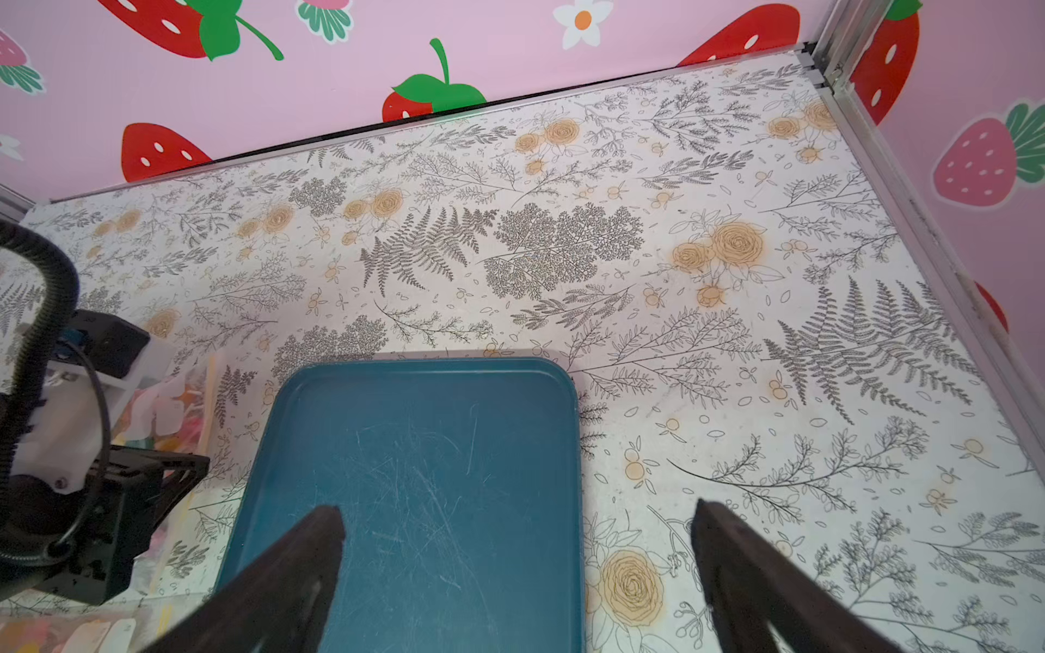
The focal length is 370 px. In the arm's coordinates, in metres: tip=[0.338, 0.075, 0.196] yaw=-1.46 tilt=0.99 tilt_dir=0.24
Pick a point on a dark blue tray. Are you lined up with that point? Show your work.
Dark blue tray: pixel (437, 447)
Spot straight below the gripper: (568, 536)
Offset right in the picture ≈ -0.099 m
Offset up in the picture ≈ 0.056 m
Picture right, in the arm's axes = (cos(yaw), sin(yaw)) = (cos(-1.46), sin(-1.46)) = (0.111, -0.994)
Picture up, in the arm's axes = (-sin(yaw), cos(yaw)) = (0.994, 0.111)
Move = offset right × picture right + offset up × picture up = -0.099 × (0.111, -0.994) + 0.056 × (0.994, 0.111) = (0.045, 0.105) m
Target = tip + move = (0.338, 0.075) + (0.045, 0.105) = (0.383, 0.180) m
Length of the move = √(0.045² + 0.105²) = 0.114 m
Lined up (within 0.02 m)? 0.114 ≥ 0.02, so no
